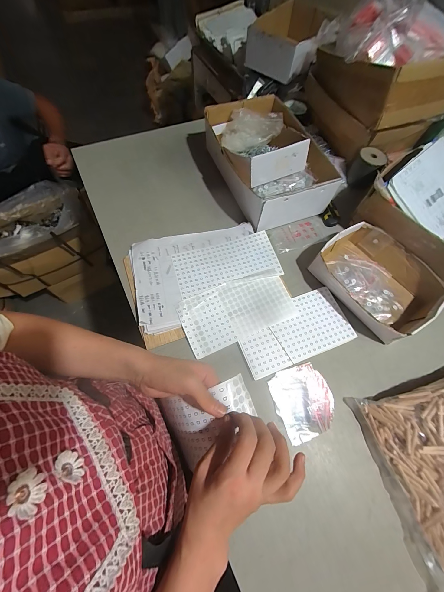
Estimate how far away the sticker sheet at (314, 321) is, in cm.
50.0
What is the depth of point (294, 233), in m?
0.590
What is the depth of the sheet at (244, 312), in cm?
49.6
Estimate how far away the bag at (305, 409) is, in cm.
43.7
